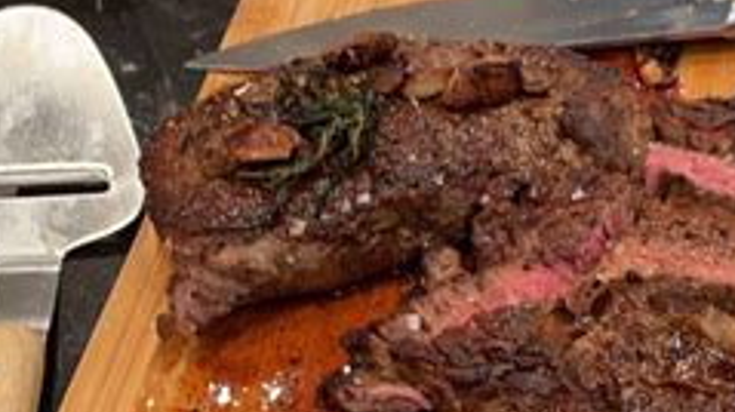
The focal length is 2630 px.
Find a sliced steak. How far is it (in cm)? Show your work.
Position in the image: (370, 164)
Opposite edges: (155, 225), (641, 96)
Size in the image = √((641 − 155)² + (225 − 96)²) = 503 px
Actual size ≈ 16.6 cm
Distance = focal length × actual size ÷ size in the image = 2630 × 16.6 ÷ 503 = 86.8 cm
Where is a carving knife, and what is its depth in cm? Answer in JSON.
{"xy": [715, 4], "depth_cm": 92.5}
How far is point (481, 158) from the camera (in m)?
0.872
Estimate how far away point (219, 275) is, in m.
0.849
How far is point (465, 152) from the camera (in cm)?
87.2
